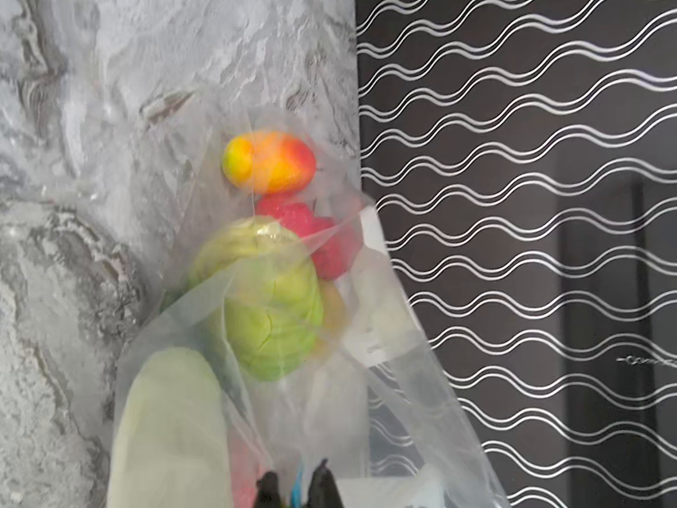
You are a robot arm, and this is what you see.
Input: Tell me which of the point at (530, 229) and the point at (17, 447) is more distant from the lens. Reply in plain English.
Output: In terms of distance to the camera, between the point at (530, 229) and the point at (17, 447) the larger belongs to the point at (530, 229).
Input: Camera distance of the point at (3, 74), in mm? A rough figure will do. Reply in plain English.
Output: From the viewpoint of this photo, the point at (3, 74) is 178 mm away.
Input: How far away from the viewer does the point at (454, 45) sit, in mm? A rough figure will do. Reply in plain English.
Output: The depth at the point at (454, 45) is 511 mm.
Input: Camera distance of the point at (411, 268), in mm? A rough figure will do. Reply in plain English.
Output: Judging by eye, the point at (411, 268) is 526 mm from the camera.
Input: What depth does the camera see the point at (498, 88) at, in mm? A rough figure will do. Reply in plain English.
Output: The point at (498, 88) appears at a camera distance of 487 mm.
Input: How far does the camera sit from the point at (521, 308), in mm? A rough figure will do. Reply in plain English.
Output: Seen from the camera, the point at (521, 308) lies at a depth of 467 mm.
Input: how far the point at (3, 74) from the point at (530, 229)
Give it in mm. A rough figure will do. Reply in plain English.
Output: The 3D distance between the point at (3, 74) and the point at (530, 229) comes to 482 mm.
